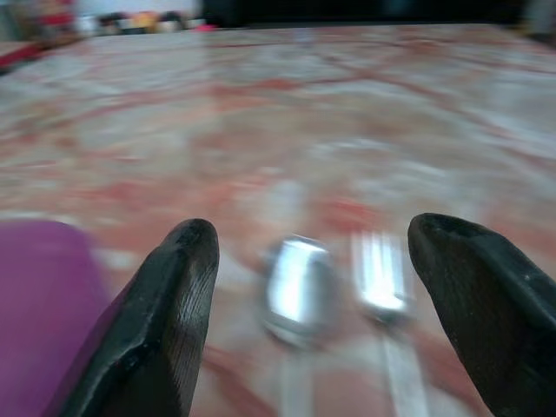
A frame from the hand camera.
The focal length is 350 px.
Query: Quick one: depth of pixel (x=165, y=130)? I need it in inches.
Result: 13.8 inches
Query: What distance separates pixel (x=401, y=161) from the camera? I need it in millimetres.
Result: 282 millimetres
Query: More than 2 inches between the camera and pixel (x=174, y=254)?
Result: yes
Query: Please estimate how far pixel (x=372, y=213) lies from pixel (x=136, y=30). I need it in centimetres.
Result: 129.5 centimetres
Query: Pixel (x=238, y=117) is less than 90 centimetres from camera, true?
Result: yes
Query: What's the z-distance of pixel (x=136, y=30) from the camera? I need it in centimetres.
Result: 122.6 centimetres
